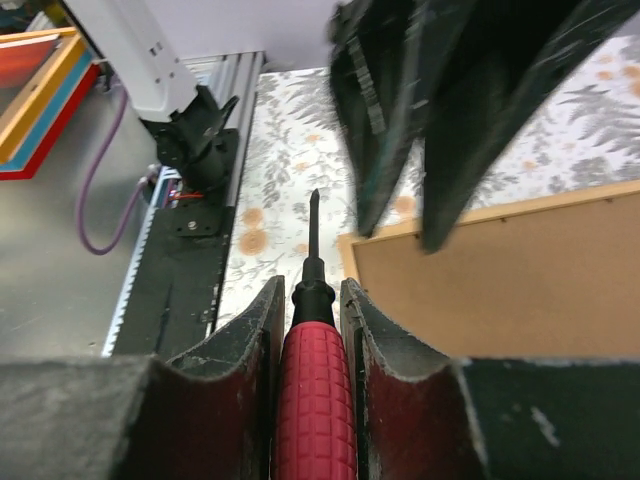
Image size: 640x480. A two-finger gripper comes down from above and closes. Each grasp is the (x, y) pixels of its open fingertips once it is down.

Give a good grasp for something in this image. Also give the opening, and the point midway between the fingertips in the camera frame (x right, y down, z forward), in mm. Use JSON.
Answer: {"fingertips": [[79, 187], [101, 184]], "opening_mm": 36, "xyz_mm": [-350, -85, 598]}

